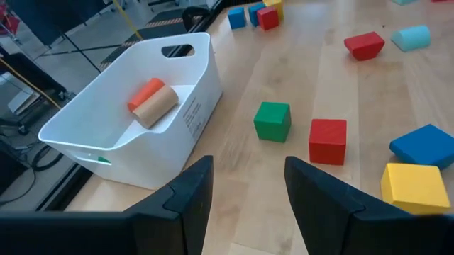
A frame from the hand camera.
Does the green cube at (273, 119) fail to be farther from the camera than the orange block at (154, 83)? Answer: yes
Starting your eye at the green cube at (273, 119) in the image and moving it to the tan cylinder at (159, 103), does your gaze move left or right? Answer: left
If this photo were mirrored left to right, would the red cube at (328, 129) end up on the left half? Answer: yes
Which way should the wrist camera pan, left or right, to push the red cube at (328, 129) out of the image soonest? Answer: left
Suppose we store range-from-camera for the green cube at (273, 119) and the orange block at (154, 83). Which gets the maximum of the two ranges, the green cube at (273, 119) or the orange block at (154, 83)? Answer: the orange block
